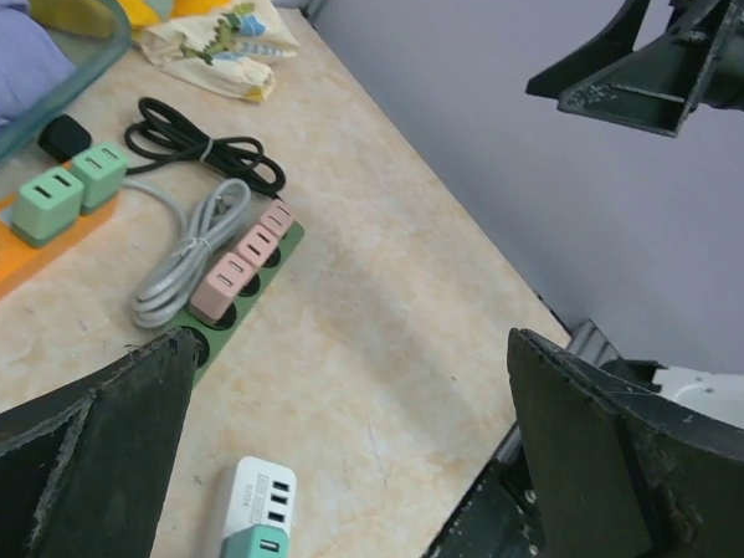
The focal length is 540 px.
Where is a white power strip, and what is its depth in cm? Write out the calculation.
Pixel: (257, 501)
Endpoints: (217, 509), (289, 530)
Span in pixels = √((289 − 217)² + (530 − 509)²) = 75 px
Physical span ≈ 5.3 cm
Distance = focal length × physical span ÷ span in pixels = 540 × 5.3 ÷ 75 = 38.2 cm
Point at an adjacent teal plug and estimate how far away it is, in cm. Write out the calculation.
Pixel: (97, 164)
Endpoints: (93, 145), (108, 199)
Span in pixels = √((108 − 93)² + (199 − 145)²) = 56 px
Physical span ≈ 4.2 cm
Distance = focal length × physical span ÷ span in pixels = 540 × 4.2 ÷ 56 = 40.5 cm
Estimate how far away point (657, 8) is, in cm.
68.1
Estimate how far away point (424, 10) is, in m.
0.86
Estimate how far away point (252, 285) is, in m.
0.48
